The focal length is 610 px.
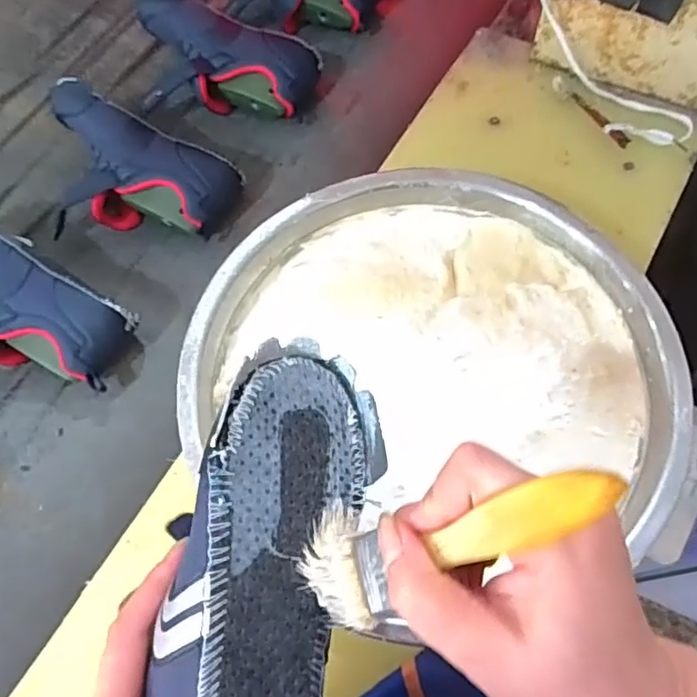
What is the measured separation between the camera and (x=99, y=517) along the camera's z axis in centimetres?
52.3

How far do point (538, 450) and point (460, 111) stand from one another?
39.2 cm

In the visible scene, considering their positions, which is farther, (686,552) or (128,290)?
(686,552)

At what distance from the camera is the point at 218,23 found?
696 millimetres

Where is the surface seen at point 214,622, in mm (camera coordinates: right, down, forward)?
(-54, 110, 244)

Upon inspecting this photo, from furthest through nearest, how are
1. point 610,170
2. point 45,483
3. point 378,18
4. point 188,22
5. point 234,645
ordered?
point 378,18
point 188,22
point 610,170
point 45,483
point 234,645

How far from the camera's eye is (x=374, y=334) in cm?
46.9

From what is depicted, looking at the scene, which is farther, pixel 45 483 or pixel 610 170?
pixel 610 170

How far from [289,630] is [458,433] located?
0.21 meters

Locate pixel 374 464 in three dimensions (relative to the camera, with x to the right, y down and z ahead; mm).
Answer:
(13, 58, 305)

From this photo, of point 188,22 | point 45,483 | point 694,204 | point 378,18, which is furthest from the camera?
point 694,204

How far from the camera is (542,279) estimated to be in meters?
0.48

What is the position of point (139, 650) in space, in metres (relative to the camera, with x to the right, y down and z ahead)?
(-0.092, 0.133, 0.267)

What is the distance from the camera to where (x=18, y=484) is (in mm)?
546

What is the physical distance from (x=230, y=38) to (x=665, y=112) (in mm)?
478

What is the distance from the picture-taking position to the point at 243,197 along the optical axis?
0.67 meters

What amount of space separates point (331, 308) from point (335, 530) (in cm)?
23.4

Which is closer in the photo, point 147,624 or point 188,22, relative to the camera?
point 147,624

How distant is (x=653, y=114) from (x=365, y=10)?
369 millimetres

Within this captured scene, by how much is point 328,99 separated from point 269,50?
0.09 metres

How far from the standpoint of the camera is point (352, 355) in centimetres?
46.2

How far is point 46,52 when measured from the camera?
779 mm

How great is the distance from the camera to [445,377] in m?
0.45
